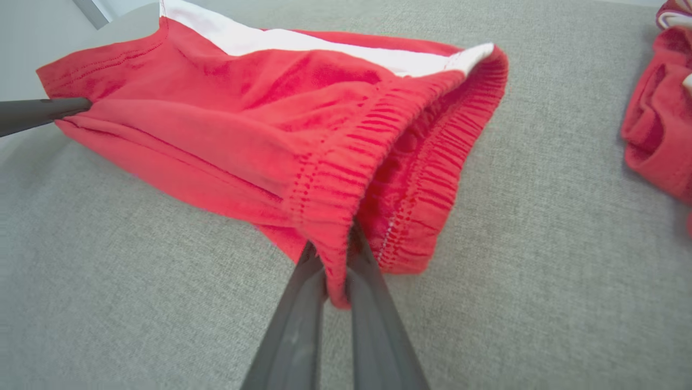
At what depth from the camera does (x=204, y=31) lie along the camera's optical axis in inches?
7.98

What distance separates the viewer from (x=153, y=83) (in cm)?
19.1

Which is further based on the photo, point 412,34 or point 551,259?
point 412,34

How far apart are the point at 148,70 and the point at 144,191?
11.2 centimetres

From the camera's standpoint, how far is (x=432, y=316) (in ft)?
0.330

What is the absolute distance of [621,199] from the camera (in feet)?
0.350

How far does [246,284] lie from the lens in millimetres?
121

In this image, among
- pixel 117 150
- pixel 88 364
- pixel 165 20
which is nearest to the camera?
pixel 88 364

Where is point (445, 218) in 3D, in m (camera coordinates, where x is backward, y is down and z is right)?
(-0.110, 0.011, 0.042)

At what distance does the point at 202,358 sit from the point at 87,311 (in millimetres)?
82

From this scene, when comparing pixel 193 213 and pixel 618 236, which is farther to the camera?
pixel 193 213

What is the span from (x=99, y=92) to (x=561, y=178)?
0.316 metres

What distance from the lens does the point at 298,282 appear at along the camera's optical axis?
0.231 ft

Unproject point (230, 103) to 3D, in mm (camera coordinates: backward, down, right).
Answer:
(-164, -56, -71)

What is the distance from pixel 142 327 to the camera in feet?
0.408

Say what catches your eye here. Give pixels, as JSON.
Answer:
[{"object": "garment", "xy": [244, 118]}, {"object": "elastic waistband", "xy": [346, 195]}]

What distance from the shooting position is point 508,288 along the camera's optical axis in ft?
0.327

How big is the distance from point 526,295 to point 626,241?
0.047 meters
